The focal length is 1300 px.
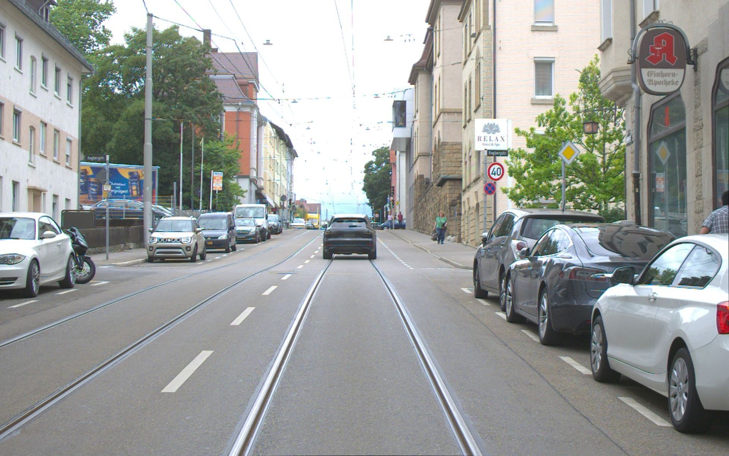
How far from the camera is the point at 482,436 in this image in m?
8.85

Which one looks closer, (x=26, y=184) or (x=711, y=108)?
(x=711, y=108)

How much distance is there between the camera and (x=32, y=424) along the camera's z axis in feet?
30.1

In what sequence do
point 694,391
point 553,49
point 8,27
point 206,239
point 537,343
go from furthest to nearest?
point 553,49, point 8,27, point 206,239, point 537,343, point 694,391

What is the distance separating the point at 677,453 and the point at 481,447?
1.32 meters

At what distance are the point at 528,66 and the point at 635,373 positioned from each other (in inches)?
1855

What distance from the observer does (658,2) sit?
25707 millimetres

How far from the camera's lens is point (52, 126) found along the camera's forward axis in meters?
55.3

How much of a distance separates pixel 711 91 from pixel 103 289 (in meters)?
11.2

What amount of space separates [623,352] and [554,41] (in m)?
47.1

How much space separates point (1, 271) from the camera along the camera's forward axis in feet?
61.7

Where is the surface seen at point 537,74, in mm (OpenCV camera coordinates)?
(7673, -6492, 57008)

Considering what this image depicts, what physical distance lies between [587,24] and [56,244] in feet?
128

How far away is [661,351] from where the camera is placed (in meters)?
10.1

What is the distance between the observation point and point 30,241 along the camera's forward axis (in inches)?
857

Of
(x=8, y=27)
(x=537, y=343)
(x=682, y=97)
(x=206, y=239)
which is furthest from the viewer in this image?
(x=8, y=27)

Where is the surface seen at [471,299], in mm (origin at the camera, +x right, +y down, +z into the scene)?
(1899, 1305, 22530)

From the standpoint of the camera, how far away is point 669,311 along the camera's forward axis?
9897mm

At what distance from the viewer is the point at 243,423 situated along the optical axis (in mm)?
9397

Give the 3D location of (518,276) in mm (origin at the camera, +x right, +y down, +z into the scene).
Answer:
(2193, 742, 18191)

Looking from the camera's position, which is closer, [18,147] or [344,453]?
[344,453]

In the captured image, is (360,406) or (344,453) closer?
(344,453)

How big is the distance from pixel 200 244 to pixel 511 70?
19079 mm
